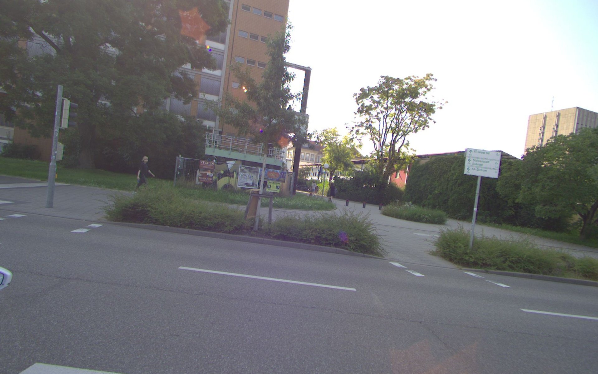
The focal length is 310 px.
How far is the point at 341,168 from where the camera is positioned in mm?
50906

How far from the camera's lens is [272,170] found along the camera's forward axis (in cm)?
1852

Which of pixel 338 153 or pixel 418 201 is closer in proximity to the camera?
pixel 418 201

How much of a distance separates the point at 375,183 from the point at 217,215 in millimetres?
34955

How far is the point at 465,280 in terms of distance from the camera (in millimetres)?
7255

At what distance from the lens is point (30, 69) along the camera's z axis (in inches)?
570

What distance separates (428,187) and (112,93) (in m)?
28.2

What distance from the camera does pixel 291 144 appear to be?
8953 mm

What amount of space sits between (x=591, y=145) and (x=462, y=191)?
32.5ft

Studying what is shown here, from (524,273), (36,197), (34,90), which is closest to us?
(524,273)

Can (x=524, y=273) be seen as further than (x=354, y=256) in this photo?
Yes

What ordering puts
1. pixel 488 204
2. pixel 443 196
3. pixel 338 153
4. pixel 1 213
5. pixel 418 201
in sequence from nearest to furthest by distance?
pixel 1 213, pixel 488 204, pixel 443 196, pixel 418 201, pixel 338 153

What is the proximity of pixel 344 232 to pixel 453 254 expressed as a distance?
3.35 meters

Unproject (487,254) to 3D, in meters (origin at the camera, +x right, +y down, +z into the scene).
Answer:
(5.52, 1.67, 9.08)

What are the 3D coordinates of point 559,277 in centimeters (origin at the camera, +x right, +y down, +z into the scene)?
(746, 227, 886)

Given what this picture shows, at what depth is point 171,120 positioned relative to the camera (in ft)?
65.3

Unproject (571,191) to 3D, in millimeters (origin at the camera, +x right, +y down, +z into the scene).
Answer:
(15152, -189, 17181)

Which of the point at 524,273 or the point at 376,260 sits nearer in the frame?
the point at 376,260

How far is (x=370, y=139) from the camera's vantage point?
46.4 m

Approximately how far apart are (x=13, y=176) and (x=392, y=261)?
1765 centimetres

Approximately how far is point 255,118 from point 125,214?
4.49 meters

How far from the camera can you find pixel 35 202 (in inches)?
382

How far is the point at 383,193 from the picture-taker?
41533 mm
